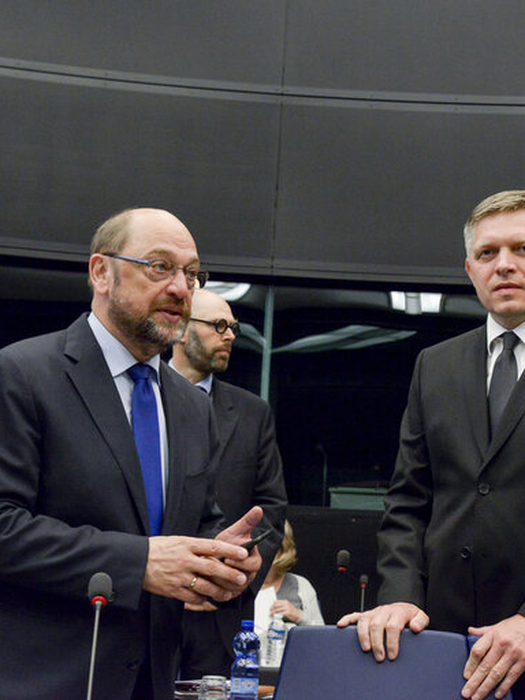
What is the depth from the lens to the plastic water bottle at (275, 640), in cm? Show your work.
Opposite edges: (279, 614), (268, 667)
True size across the line of sight ≈ 21.9 cm
Size in pixels = √((279 − 268)² + (667 − 614)²) = 54 px
Focal length ≈ 1010 px
Distance from the camera = focal length × true size / size in pixels = 1010 × 21.9 / 54 = 409.6 cm
